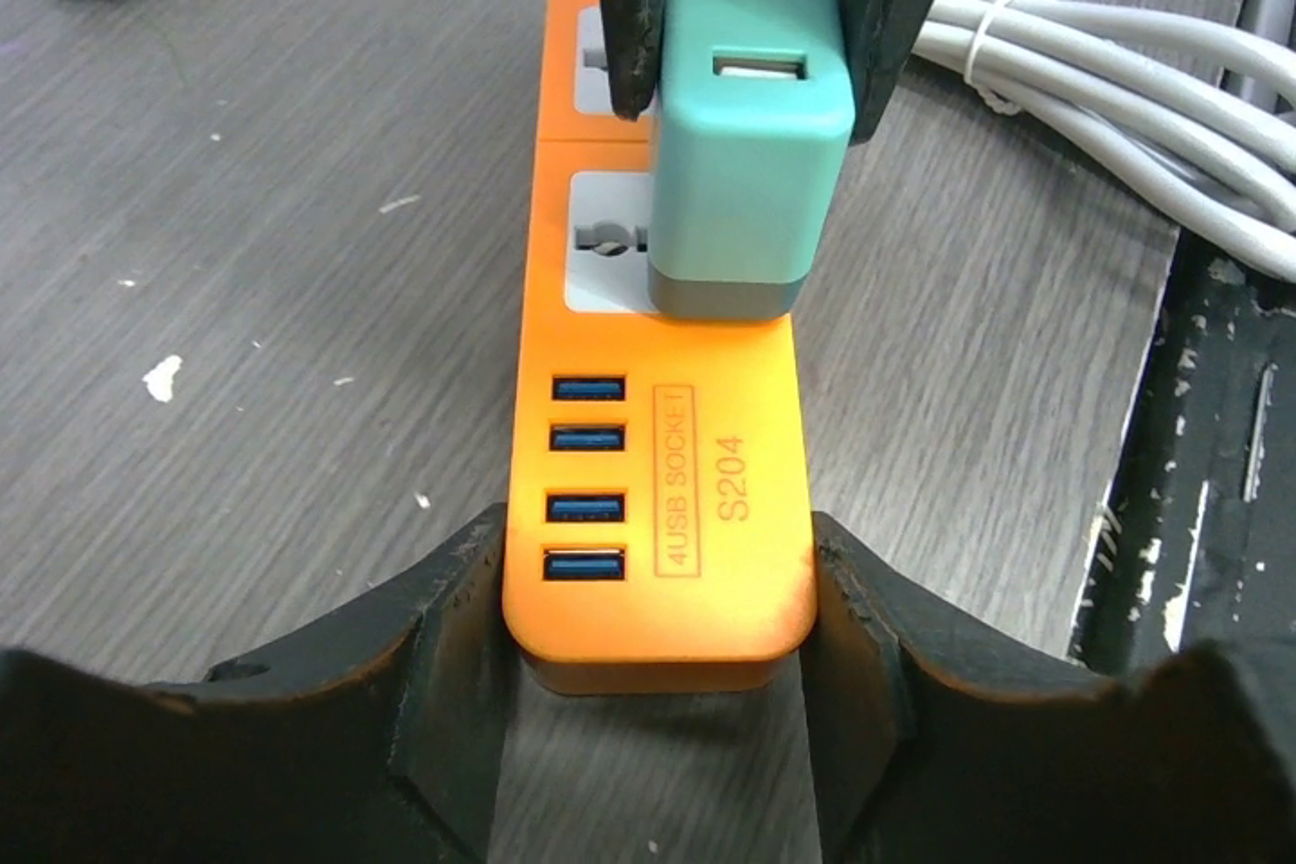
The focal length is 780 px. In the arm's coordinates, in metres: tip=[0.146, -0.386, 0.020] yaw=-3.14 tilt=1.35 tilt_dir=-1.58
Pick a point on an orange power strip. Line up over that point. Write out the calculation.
Orange power strip: at (661, 593)
Where the gripper would land: (656, 530)
Offset right in the picture ≈ 0.000 m
Offset up in the picture ≈ -0.020 m
Picture right, in the arm's axes = (cos(yaw), sin(yaw)) = (cos(-3.14), sin(-3.14)) = (-1.000, -0.002)
Picture up, in the arm's axes = (-sin(yaw), cos(yaw)) = (0.002, -1.000)
Move = offset right × picture right + offset up × picture up = 0.000 × (-1.000, -0.002) + (-0.020) × (0.002, -1.000) = (0.000, 0.020) m
Target = tip + move = (0.146, -0.386) + (0.000, 0.020) = (0.146, -0.366) m
Length of the move = √(0.000² + 0.020²) = 0.02000 m
Already lined up (within 0.02 m)? 0.02000 ≥ 0.02, so no
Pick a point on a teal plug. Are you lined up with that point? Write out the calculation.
Teal plug: at (756, 98)
Where the gripper would land: (656, 530)
Offset right in the picture ≈ 0.009 m
Offset up in the picture ≈ 0.031 m
Picture right, in the arm's axes = (cos(yaw), sin(yaw)) = (cos(-3.14), sin(-3.14)) = (-1.000, -0.002)
Picture up, in the arm's axes = (-sin(yaw), cos(yaw)) = (0.002, -1.000)
Move = offset right × picture right + offset up × picture up = 0.009 × (-1.000, -0.002) + 0.031 × (0.002, -1.000) = (-0.009, -0.031) m
Target = tip + move = (0.146, -0.386) + (-0.009, -0.031) = (0.137, -0.417) m
Length of the move = √((-0.009)² + (-0.031)²) = 0.032 m
Lined up (within 0.02 m)? 0.032 ≥ 0.02, so no
